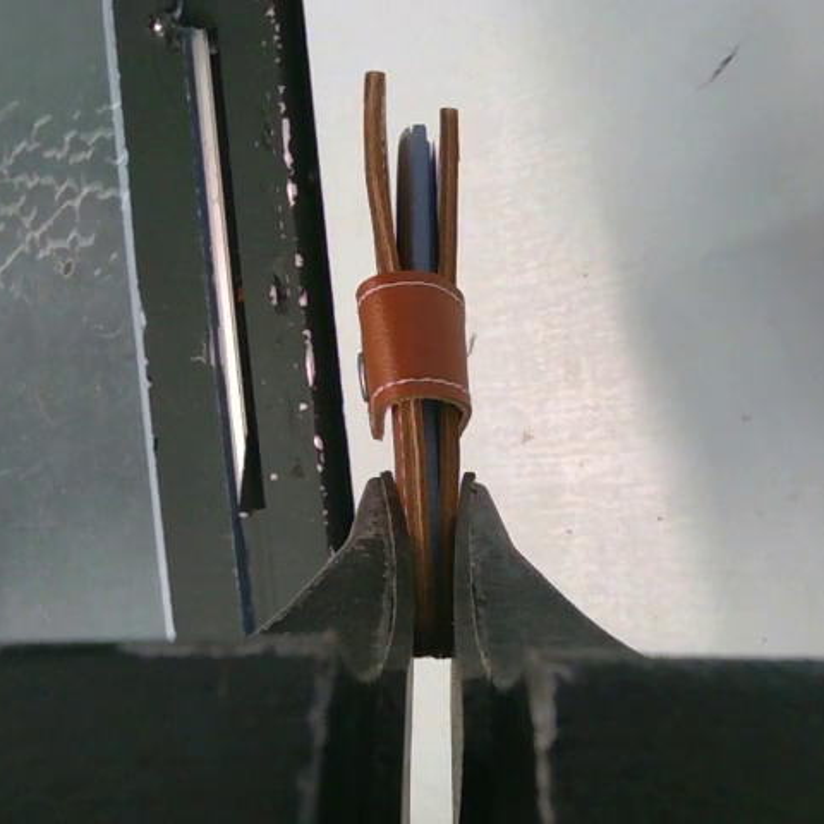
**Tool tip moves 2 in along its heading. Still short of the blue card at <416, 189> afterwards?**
No.

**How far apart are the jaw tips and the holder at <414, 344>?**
Around 42 mm.

